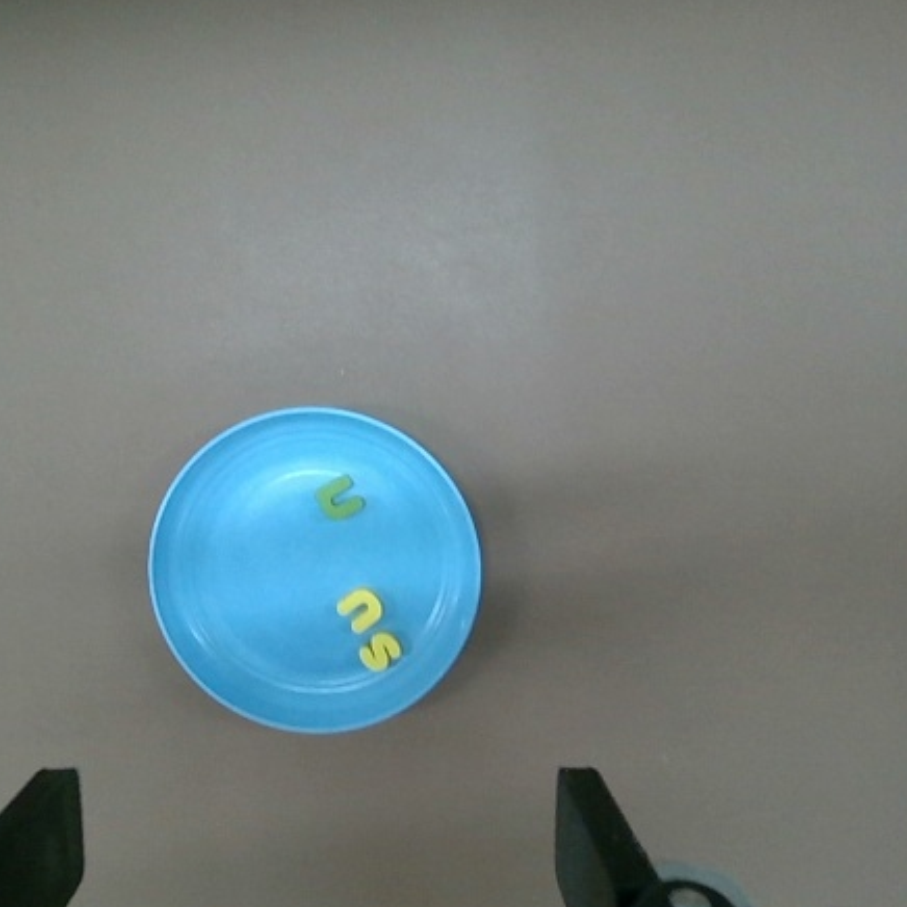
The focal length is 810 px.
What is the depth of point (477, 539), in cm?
46.9
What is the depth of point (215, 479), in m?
0.487
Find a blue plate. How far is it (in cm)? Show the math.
Position in the image: (317, 554)
Opposite edges: (150, 569), (479, 569)
Span in pixels = 479 - 150 = 329 px
Actual span ~ 19.6 cm
Distance from the camera = focal length * actual span / span in pixels = 810 * 19.6 / 329 = 48.3 cm
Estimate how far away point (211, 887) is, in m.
0.532
